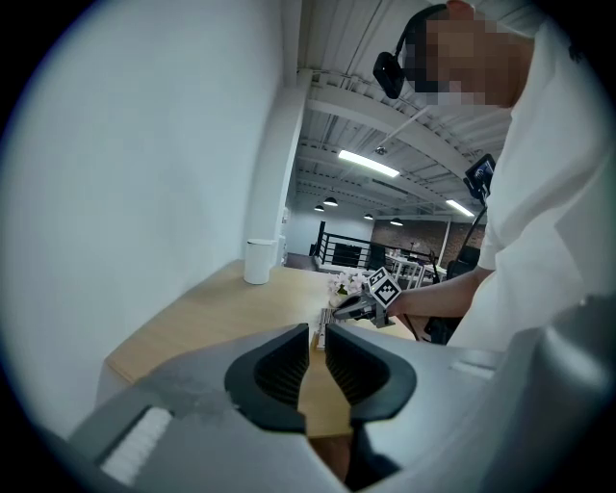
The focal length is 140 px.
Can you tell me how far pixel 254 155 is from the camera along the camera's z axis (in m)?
1.003

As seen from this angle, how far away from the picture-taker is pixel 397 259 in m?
2.997

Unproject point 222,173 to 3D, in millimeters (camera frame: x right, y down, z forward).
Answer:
(-461, -390, 645)

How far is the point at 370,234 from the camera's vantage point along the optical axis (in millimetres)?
4607

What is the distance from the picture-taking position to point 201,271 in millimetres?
610

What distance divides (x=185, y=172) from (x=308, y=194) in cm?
424.4

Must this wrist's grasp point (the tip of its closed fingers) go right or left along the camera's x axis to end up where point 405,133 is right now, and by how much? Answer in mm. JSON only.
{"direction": "right", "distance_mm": 1262}

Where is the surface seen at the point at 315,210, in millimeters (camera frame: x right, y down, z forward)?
(121, -1180, 4435)

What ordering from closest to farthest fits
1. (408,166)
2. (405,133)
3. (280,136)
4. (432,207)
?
(280,136) → (405,133) → (408,166) → (432,207)

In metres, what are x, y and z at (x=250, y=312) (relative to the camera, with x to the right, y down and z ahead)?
(-0.230, 0.244, 0.506)

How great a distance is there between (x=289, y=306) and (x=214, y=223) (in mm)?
565

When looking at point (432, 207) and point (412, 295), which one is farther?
point (432, 207)

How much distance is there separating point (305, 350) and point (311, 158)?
3.727 m

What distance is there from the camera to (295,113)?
3.713 feet

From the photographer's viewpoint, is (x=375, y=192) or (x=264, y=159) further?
(x=375, y=192)

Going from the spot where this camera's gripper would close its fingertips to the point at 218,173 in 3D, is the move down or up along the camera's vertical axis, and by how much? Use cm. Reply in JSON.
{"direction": "up", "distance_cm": 42.2}

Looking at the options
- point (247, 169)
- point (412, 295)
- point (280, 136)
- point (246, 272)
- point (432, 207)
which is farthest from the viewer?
point (432, 207)

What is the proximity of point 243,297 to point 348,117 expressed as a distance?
2269 mm

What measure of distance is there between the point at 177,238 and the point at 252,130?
889 millimetres

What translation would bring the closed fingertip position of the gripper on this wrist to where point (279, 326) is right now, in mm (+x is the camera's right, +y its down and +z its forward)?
(-119, 222, 359)

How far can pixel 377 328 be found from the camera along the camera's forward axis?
21.28 inches

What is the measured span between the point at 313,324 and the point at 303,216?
4150 mm

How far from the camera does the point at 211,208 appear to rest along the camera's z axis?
2.033ft

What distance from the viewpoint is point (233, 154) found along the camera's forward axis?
68.9cm

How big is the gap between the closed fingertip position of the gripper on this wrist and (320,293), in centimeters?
71.4

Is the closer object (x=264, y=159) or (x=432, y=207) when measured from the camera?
(x=264, y=159)

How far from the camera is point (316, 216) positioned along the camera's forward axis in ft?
14.626
